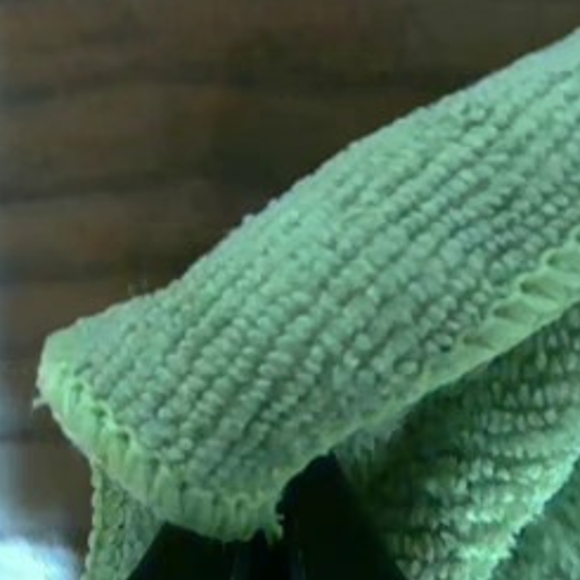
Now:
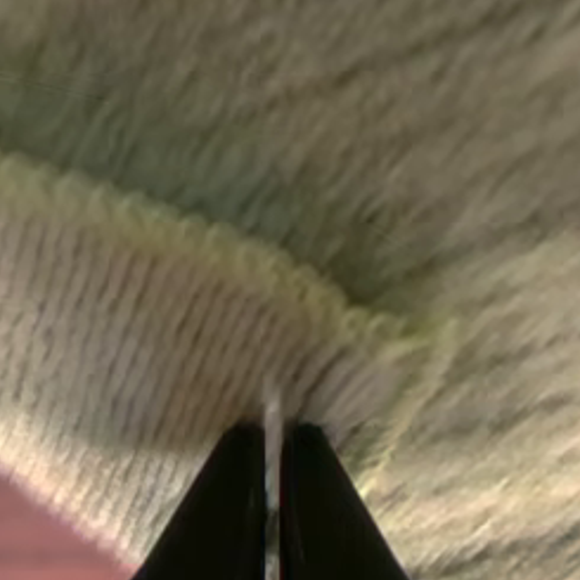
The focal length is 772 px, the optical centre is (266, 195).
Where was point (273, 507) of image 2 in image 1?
on the gripper
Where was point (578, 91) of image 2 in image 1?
out of view
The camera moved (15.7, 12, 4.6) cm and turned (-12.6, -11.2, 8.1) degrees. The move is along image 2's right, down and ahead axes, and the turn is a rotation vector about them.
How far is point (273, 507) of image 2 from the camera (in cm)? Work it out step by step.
Match in image 1: it moves with the camera, so can't triangulate
Depth by eye ≈ 8.7 cm
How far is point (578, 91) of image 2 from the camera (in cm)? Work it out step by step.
Match in image 1: out of view, so can't triangulate
Depth by eye ≈ 7.3 cm
